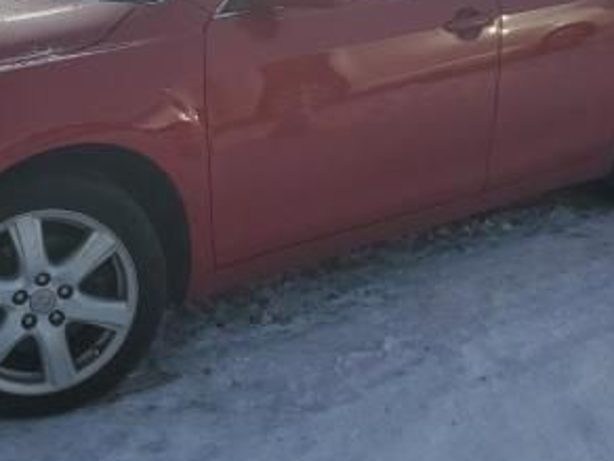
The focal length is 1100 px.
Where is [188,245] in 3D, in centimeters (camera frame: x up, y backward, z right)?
(-4, -324, -35)

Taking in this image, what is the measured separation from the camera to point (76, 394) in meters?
3.09

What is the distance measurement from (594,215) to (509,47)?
117 cm

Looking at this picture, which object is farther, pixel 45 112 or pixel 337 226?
pixel 337 226

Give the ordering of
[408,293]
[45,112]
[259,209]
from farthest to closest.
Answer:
[408,293] → [259,209] → [45,112]

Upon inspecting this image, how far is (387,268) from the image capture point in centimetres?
420

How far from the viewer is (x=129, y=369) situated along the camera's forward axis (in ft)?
10.5

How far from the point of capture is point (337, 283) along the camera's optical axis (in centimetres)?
405

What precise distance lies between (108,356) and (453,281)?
1.49m

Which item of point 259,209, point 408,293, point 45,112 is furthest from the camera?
point 408,293

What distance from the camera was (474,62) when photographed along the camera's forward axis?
3887 mm

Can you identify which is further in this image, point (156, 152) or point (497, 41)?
point (497, 41)

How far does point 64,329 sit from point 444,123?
1555 millimetres

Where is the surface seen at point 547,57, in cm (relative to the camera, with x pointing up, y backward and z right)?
(64, -416, 89)

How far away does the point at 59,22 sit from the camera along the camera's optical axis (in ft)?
10.0

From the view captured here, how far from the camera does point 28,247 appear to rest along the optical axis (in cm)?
288

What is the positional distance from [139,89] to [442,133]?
126cm

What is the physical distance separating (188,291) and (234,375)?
289mm

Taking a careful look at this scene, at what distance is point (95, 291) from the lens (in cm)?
307

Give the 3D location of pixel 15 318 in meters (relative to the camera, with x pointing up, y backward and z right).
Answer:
(-0.24, -2.93, -0.78)

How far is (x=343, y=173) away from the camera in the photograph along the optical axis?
3.56 m

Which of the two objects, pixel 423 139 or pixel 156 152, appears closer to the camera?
pixel 156 152

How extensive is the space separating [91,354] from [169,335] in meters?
0.54
